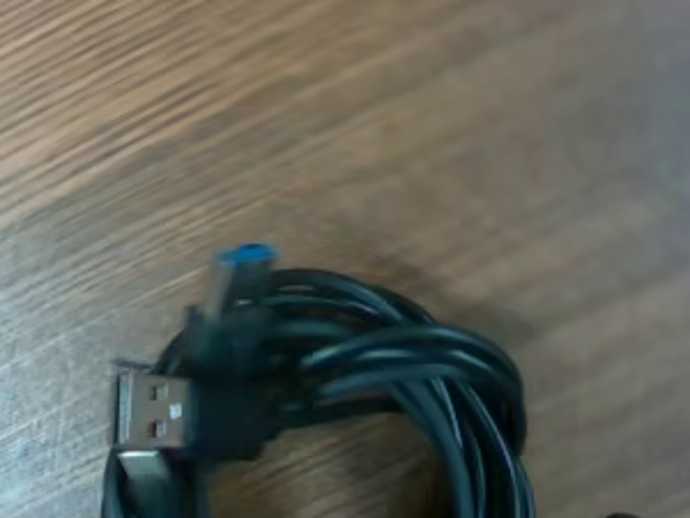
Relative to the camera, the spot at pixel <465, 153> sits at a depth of 179 millimeters.
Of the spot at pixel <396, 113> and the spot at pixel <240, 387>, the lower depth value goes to the spot at pixel <240, 387>.
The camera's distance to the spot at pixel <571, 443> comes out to 175 millimeters.
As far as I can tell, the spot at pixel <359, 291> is 157 millimeters from the camera.
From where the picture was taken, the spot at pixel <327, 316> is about 158 millimeters away.
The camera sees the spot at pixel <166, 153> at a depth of 175 millimeters.
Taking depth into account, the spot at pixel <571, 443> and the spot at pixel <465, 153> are 70 millimeters apart.
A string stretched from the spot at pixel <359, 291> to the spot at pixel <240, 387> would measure 33 millimeters.
